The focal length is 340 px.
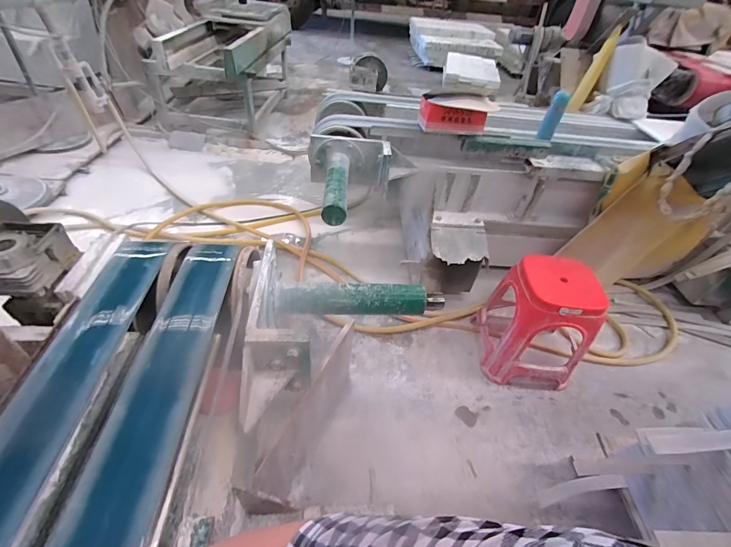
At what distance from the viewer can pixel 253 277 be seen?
34.06 inches

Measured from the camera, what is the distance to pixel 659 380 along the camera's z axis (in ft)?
5.17

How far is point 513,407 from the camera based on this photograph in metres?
1.44

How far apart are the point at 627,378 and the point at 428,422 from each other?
1.01 metres

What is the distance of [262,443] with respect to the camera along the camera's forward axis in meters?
0.86

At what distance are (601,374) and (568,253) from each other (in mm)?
646

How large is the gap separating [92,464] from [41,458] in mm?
71

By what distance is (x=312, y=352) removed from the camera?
165.0 centimetres

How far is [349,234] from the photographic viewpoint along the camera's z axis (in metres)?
2.15

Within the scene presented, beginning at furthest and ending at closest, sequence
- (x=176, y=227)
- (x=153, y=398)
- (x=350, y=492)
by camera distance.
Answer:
(x=176, y=227), (x=350, y=492), (x=153, y=398)

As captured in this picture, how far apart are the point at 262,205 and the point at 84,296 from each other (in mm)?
1578

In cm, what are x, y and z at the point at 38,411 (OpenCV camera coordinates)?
(-51.5, 21.9, 54.4)

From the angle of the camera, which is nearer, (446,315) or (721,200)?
(721,200)

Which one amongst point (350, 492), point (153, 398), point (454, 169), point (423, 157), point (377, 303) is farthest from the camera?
point (423, 157)

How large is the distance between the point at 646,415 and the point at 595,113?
5.045 ft

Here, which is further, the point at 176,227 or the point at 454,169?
the point at 176,227

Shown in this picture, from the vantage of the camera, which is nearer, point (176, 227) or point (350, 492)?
point (350, 492)

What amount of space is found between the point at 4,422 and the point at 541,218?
194.0cm

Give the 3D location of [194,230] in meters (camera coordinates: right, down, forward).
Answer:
(-1.066, -0.266, 2.157)

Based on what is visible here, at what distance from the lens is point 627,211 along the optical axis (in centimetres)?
156.6

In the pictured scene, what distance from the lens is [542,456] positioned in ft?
4.29

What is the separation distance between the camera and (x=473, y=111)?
135.1 centimetres

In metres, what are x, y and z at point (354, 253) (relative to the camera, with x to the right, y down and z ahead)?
(-0.068, -0.123, 2.108)
